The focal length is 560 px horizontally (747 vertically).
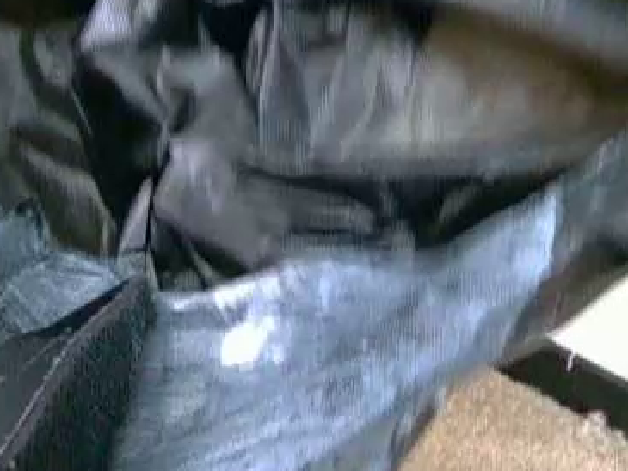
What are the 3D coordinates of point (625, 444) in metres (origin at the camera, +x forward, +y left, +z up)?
(0.561, -0.323, -0.162)

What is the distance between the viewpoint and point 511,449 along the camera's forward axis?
545 millimetres

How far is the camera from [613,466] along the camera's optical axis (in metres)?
0.54

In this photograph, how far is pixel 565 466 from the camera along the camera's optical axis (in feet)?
1.77

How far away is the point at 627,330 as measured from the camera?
51.8cm

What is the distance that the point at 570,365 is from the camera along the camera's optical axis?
56.1 centimetres

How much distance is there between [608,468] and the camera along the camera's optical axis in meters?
0.54

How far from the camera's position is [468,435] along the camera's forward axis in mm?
550

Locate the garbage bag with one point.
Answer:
(301,365)

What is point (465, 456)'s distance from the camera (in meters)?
0.54
